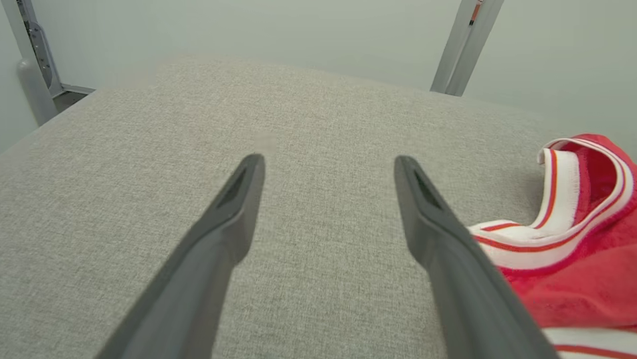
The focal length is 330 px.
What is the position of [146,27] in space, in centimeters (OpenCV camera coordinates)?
(-39.6, -35.0, 71.4)

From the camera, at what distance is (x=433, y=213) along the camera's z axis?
0.082 meters

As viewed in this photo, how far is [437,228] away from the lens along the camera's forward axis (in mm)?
79

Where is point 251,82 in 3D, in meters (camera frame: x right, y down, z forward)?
(-0.079, -0.116, 0.380)

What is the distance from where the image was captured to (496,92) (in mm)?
712

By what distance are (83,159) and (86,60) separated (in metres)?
0.726

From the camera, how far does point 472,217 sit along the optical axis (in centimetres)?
24.8

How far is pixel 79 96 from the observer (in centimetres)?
87.6

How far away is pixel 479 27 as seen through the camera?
2.074 feet

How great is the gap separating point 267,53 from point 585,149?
63.4cm

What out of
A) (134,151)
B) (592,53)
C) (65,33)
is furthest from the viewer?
(65,33)

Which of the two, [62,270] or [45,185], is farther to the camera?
[45,185]

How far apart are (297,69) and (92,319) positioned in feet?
1.143

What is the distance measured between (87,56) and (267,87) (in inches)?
27.20

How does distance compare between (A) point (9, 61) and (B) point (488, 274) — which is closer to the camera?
(B) point (488, 274)

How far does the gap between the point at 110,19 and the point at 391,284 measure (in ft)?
2.789

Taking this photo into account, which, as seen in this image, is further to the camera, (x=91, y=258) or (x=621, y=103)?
(x=621, y=103)

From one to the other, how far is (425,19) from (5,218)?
0.695m

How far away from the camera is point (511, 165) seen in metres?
0.303

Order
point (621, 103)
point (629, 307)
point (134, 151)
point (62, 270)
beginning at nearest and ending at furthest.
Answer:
1. point (629, 307)
2. point (62, 270)
3. point (134, 151)
4. point (621, 103)

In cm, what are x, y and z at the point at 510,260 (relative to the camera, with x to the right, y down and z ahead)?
(11.4, 4.8, 19.7)

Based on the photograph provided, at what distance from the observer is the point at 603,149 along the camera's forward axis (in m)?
0.229

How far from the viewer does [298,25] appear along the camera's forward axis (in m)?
0.673
